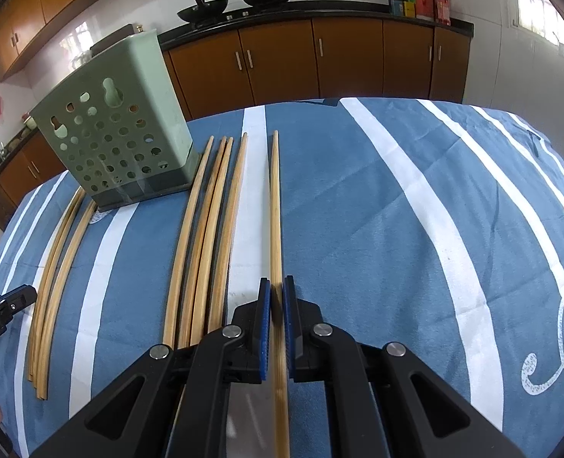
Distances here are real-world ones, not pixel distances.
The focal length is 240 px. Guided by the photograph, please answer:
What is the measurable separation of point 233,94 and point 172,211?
4.056 feet

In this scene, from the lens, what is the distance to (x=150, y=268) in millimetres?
153

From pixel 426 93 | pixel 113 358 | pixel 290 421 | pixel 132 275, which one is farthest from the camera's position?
pixel 426 93

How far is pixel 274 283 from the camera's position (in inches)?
5.29

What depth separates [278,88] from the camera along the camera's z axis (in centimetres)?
116.8

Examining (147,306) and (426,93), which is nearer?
(147,306)

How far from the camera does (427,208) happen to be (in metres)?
0.154

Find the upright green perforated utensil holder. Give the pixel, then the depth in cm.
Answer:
(121, 134), 14.8 cm

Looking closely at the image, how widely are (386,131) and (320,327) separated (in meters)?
0.229

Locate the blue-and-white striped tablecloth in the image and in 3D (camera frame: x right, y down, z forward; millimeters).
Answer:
(373, 215), at (65, -10, 158)

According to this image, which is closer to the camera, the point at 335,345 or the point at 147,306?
the point at 335,345

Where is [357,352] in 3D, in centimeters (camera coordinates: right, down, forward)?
(2.4, 3.9, 6.5)

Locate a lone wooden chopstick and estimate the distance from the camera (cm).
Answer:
[275, 206], 17.1 cm

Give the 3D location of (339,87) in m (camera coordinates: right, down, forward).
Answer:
(0.344, -0.834, 1.191)

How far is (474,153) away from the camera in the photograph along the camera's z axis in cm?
19.4

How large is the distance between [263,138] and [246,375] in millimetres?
227

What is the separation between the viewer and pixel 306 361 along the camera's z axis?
2.63 inches

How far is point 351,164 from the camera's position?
195mm

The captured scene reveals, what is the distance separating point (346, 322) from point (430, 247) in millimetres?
76

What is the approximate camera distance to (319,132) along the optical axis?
236 millimetres
